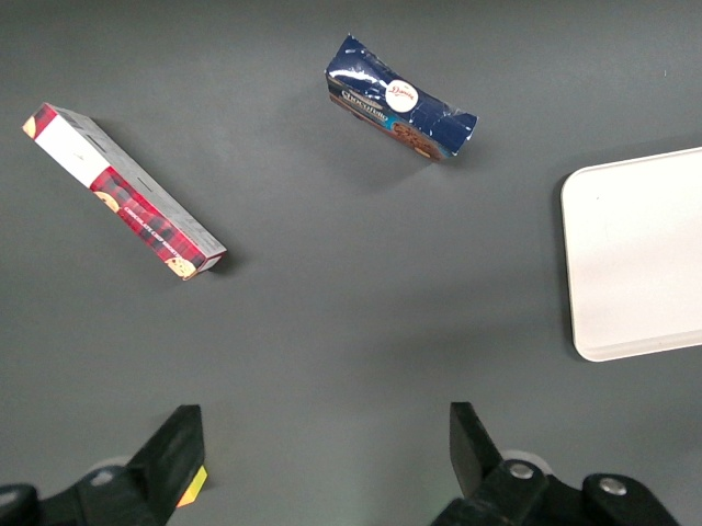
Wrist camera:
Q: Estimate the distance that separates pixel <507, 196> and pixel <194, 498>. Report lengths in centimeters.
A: About 61.5 cm apart.
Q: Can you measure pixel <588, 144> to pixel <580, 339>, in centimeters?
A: Roughly 25.9 cm.
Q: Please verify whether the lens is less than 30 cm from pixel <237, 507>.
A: no
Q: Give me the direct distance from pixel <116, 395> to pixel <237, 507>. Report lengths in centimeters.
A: Estimated: 24.1 cm.
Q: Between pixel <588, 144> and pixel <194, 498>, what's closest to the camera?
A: Pixel <588, 144>, by the look of it.
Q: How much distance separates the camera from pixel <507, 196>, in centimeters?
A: 55.1 cm from the camera.
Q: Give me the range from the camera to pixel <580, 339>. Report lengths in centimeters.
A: Somewhere near 57.9 cm.
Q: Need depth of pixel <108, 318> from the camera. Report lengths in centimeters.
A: Estimated at 57.4 cm.
